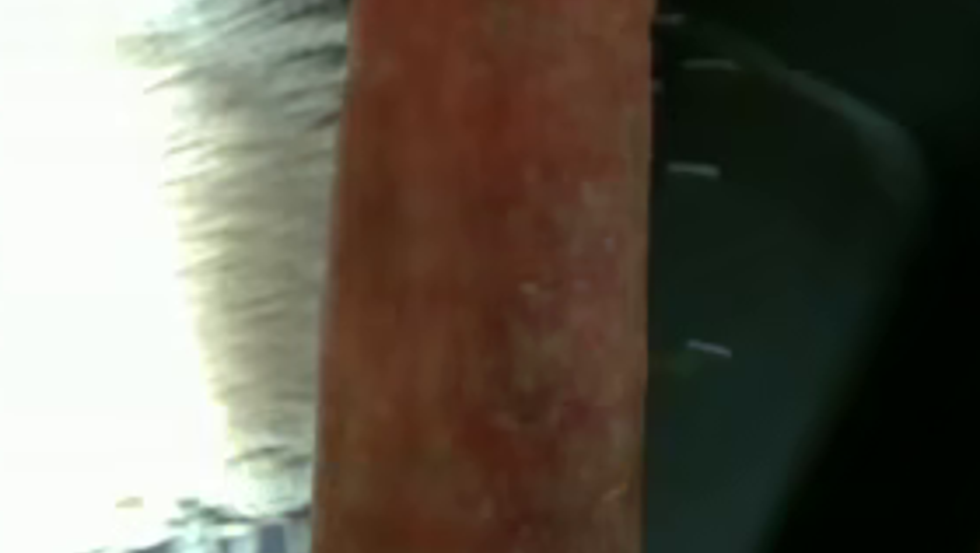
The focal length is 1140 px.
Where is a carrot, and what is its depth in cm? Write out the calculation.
Pixel: (488, 285)
Opposite edges: (332, 247), (644, 256)
Size in the image = √((644 − 332)² + (256 − 247)²) = 312 px
Actual size ≈ 2.1 cm
Distance from the camera = focal length × actual size ÷ size in the image = 1140 × 2.1 ÷ 312 = 7.7 cm
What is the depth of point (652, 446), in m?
0.18
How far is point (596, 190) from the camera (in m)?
0.07
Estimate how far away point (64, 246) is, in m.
0.17
